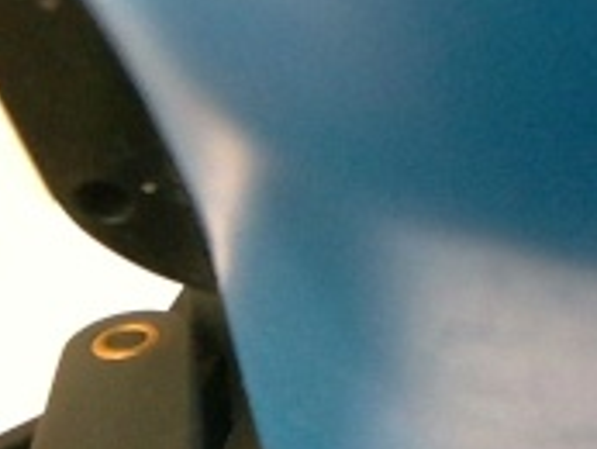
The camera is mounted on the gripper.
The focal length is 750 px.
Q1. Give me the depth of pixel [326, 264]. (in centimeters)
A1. 5.8 cm

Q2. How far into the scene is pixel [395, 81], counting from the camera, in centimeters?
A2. 4.5 cm

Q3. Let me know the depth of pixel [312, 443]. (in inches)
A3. 3.0 in

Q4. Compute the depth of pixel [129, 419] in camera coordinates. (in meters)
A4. 0.071 m

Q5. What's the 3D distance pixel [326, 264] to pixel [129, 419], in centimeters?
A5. 2.5 cm

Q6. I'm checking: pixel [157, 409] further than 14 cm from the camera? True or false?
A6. false

